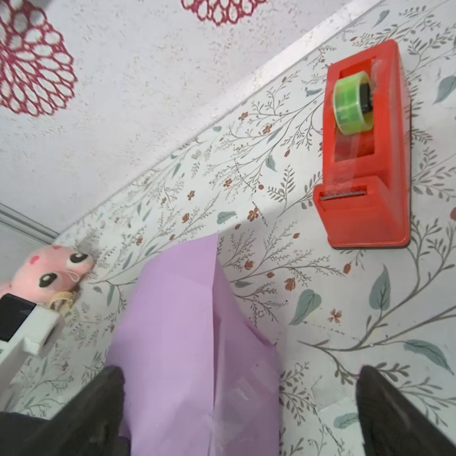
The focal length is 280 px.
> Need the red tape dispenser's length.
Estimated 6.2 inches.
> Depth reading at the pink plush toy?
The camera is 18.1 inches from the pink plush toy.
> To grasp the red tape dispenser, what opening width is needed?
It measures about 2.7 inches.
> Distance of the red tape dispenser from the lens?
It's roughly 8.6 inches from the lens.
